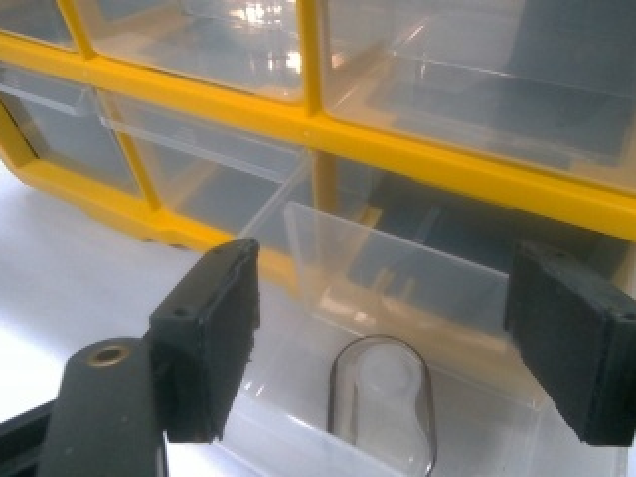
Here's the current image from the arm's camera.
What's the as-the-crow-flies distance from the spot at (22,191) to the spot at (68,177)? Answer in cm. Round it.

6

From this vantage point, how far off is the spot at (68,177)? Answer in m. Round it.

0.30

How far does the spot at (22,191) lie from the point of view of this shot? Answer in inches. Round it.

13

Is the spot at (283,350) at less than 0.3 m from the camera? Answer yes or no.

Yes

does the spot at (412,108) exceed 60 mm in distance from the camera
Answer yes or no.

Yes

